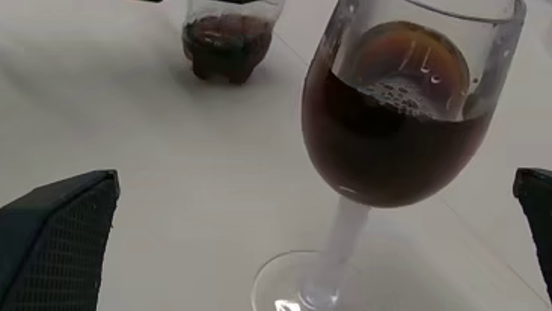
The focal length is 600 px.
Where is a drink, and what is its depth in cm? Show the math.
Location: (388, 132)
Edge pixels: (310, 152), (469, 80)
Apparent span = sqrt((469 - 310)^2 + (152 - 80)^2) = 175 px
Physical span: about 6.6 cm
Depth = focal length * physical span / apparent span = 600 * 6.6 / 175 = 22.6 cm
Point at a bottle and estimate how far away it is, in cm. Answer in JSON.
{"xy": [226, 36], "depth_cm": 41.5}
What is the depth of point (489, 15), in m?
0.215
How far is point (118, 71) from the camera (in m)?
0.433
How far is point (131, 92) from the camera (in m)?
0.416
